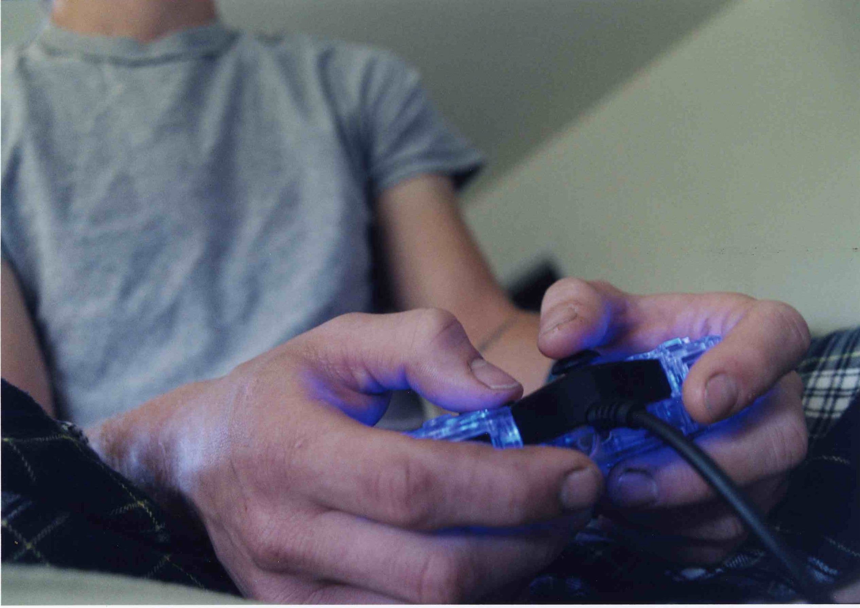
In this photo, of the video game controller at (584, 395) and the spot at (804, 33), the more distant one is the spot at (804, 33).
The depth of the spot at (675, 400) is 34 centimetres.
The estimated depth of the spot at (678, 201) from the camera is 45 centimetres.
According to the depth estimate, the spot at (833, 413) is 40 centimetres from the camera.
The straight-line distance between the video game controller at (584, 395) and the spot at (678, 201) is 18 centimetres.
